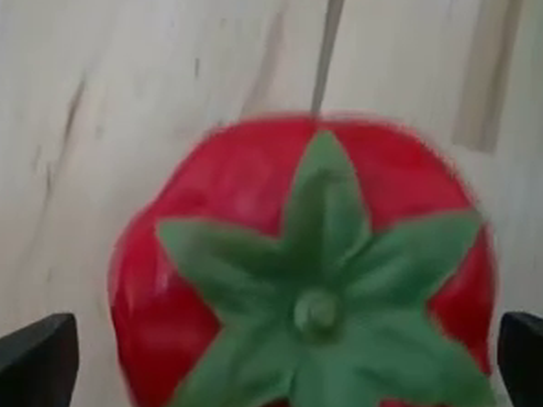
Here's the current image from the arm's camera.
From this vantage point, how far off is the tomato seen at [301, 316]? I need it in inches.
3.0 inches.
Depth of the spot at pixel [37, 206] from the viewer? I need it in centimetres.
13.3 centimetres.
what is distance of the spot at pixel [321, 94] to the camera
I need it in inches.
5.6 inches.
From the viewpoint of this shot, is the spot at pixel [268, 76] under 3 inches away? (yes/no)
No.
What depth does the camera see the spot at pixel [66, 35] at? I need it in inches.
5.4 inches.
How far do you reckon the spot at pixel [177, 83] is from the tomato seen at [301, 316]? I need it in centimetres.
8.0 centimetres.
